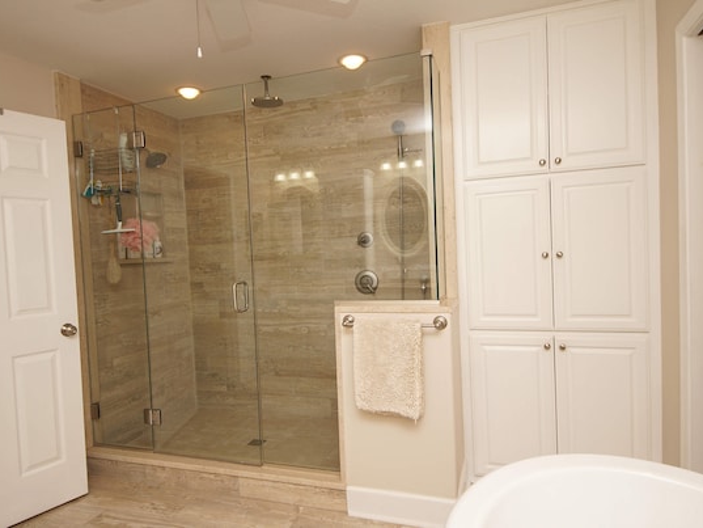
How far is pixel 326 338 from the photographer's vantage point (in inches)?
114

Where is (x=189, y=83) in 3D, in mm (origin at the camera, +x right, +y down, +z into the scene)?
(-1152, -1279, 2881)

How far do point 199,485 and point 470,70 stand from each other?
2703 mm

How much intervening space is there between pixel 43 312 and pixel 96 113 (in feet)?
4.25

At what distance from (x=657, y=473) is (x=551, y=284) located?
1290 millimetres

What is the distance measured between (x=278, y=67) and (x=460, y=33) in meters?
1.16

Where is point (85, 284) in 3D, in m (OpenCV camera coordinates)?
(-1.73, 0.14, 2.61)

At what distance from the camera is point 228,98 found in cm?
253

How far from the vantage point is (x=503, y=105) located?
2.17m

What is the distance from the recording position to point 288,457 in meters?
2.36

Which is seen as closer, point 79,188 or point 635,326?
point 635,326

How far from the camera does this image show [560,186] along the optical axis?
2126mm

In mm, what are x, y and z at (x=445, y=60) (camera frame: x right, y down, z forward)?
(493, -1069, 2213)

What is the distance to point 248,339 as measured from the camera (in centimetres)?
272

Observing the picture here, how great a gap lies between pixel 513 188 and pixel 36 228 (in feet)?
8.25

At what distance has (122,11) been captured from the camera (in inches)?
75.6

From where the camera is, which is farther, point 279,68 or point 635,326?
point 279,68

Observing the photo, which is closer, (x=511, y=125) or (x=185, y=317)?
(x=511, y=125)

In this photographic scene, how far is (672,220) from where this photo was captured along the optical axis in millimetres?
1844

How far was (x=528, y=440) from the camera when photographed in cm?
220

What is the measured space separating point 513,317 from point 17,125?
2.75 meters
